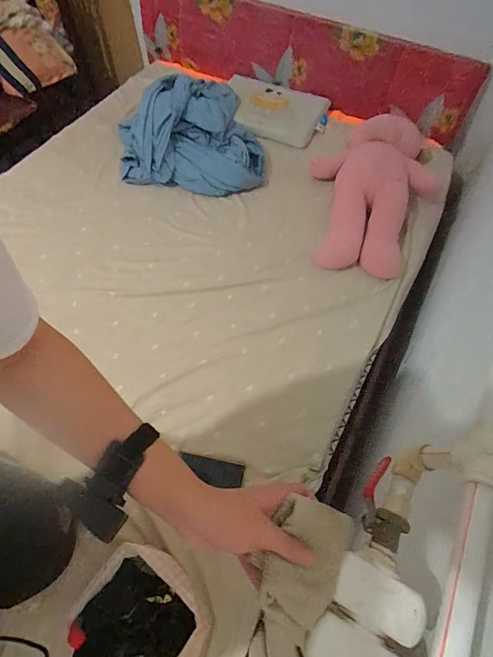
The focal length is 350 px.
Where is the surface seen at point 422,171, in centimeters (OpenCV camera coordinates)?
(57.3, -51.0, 114.4)

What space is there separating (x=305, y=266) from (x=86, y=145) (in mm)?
1050

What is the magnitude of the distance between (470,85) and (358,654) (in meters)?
1.61

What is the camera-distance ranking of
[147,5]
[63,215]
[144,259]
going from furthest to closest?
[147,5] → [63,215] → [144,259]

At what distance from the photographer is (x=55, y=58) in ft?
6.43

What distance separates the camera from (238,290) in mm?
1077

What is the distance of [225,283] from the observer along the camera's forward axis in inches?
43.44

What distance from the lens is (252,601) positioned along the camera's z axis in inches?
27.71

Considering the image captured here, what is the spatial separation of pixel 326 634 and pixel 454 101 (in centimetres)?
161.9

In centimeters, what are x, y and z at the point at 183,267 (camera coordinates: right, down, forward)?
(-21.1, -20.3, 117.7)

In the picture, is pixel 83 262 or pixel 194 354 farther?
pixel 83 262

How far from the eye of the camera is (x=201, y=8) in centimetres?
158.5

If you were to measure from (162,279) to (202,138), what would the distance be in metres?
0.58

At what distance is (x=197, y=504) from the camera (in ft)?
1.12

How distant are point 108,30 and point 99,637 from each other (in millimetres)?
2833

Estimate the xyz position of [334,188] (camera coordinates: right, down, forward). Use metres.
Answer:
(0.320, -0.507, 1.273)

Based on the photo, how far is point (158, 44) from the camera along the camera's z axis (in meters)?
1.88

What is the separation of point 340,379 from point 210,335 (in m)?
0.39

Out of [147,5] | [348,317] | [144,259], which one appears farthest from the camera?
[147,5]

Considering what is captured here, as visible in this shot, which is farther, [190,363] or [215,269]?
[215,269]

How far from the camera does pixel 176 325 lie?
3.451 ft

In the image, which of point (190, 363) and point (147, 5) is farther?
point (147, 5)

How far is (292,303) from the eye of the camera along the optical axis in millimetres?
1065
